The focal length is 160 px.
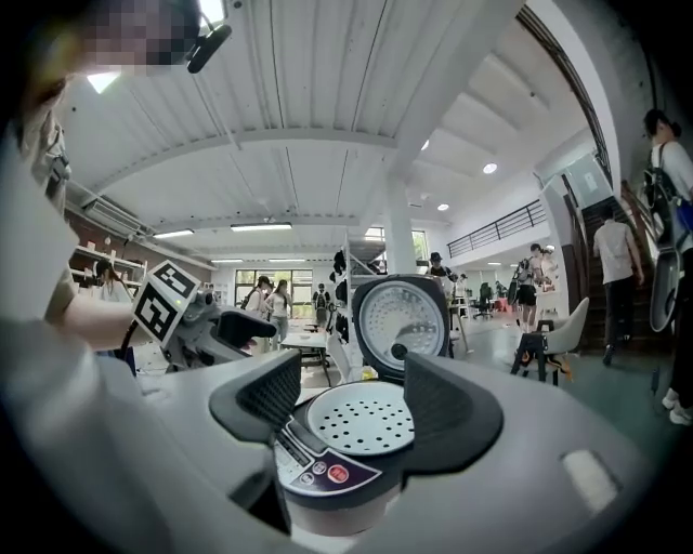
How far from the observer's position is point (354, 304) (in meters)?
0.458

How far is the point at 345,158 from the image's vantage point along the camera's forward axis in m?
1.758

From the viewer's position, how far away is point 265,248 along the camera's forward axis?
173.41 inches

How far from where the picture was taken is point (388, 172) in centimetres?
170.2

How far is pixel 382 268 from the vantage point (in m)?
2.118

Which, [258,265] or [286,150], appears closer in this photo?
[286,150]

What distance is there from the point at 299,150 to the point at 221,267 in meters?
4.973

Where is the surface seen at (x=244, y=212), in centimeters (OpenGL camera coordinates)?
(-209.8, 118.1, -273.9)

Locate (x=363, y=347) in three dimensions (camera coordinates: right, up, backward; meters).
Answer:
(0.034, -0.216, -0.441)

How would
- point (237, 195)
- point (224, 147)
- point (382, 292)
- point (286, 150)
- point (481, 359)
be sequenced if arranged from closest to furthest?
point (382, 292) → point (224, 147) → point (286, 150) → point (481, 359) → point (237, 195)

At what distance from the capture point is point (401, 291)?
0.377 meters

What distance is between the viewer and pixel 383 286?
0.403m

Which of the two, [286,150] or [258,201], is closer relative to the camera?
[286,150]

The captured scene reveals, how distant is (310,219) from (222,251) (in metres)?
3.301

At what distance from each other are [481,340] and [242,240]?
6114mm

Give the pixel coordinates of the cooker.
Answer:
(347,434)

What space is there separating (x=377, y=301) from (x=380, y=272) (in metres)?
1.677

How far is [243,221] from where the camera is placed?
2.894 meters

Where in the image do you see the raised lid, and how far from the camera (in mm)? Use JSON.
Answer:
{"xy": [403, 315], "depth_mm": 384}
